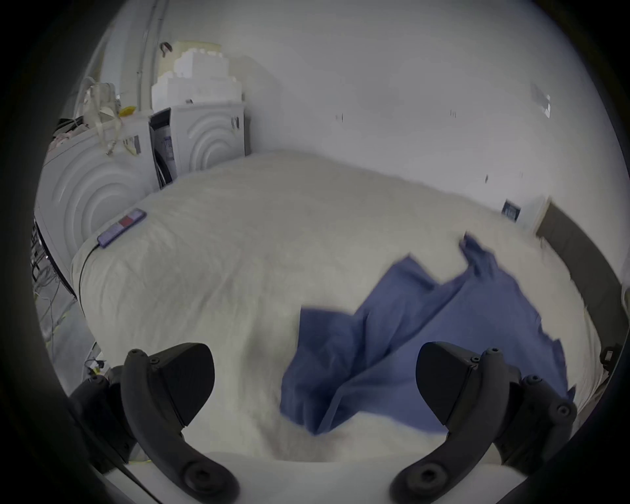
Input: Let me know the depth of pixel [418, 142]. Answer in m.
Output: approximately 0.841 meters
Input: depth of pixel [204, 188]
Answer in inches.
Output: approximately 19.9 inches
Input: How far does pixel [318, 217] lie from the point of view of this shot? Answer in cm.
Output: approximately 42.9 centimeters
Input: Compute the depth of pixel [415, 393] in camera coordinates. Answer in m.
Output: approximately 0.160 meters
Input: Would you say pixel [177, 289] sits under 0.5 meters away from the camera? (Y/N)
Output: Y
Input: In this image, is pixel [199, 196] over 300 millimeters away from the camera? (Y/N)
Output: Y
